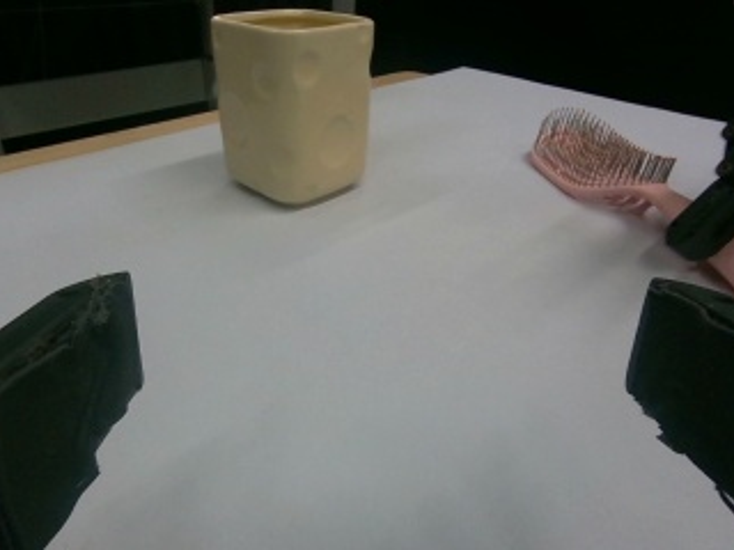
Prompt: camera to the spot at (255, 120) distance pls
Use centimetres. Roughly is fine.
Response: 30

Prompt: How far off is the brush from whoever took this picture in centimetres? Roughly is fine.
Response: 38

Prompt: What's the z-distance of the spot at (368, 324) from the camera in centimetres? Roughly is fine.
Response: 24

